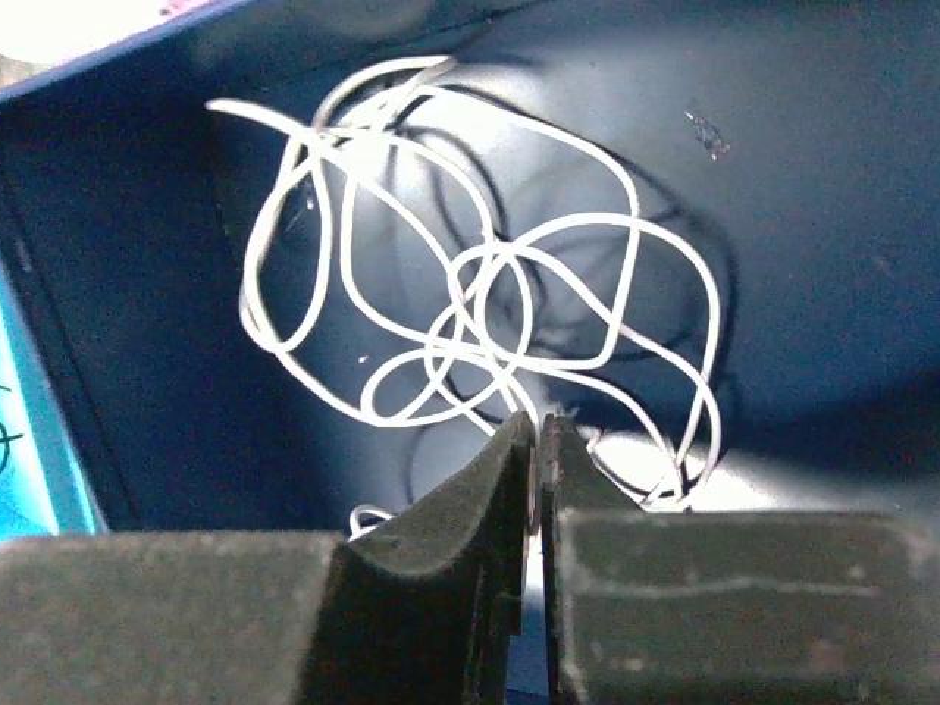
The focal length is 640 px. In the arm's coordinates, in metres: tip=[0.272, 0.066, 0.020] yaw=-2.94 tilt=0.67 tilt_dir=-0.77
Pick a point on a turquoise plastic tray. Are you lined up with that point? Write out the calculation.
Turquoise plastic tray: pixel (11, 492)
Where the gripper would land if it went straight down: (558, 413)
Error right in the image ≈ -0.281 m
Error up in the image ≈ -0.092 m
Image right, in the arm's axes = (cos(yaw), sin(yaw)) = (cos(-2.94), sin(-2.94)) = (-0.980, -0.200)
Image up, in the arm's axes = (-sin(yaw), cos(yaw)) = (0.200, -0.980)
Move = error right × image right + error up × image up = -0.281 × (-0.980, -0.200) + (-0.092) × (0.200, -0.980) = (0.257, 0.146) m
Goal = tip + move = (0.272, 0.066) + (0.257, 0.146) = (0.529, 0.212) m
Distance to move = √(0.257² + 0.146²) = 0.296 m
Lined up (within 0.02 m)? 0.296 ≥ 0.02, so no
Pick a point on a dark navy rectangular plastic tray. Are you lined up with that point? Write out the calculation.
Dark navy rectangular plastic tray: pixel (862, 212)
Where the gripper would land if it went straight down: (558, 413)
Error right in the image ≈ 0.062 m
Error up in the image ≈ 0.052 m
Image right, in the arm's axes = (cos(yaw), sin(yaw)) = (cos(-2.94), sin(-2.94)) = (-0.980, -0.200)
Image up, in the arm's axes = (-sin(yaw), cos(yaw)) = (0.200, -0.980)
Move = error right × image right + error up × image up = 0.062 × (-0.980, -0.200) + 0.052 × (0.200, -0.980) = (-0.050, -0.063) m
Goal = tip + move = (0.272, 0.066) + (-0.050, -0.063) = (0.222, 0.003) m
Distance to move = √((-0.050)² + (-0.063)²) = 0.080 m
Lined up (within 0.02 m)? 0.080 ≥ 0.02, so no
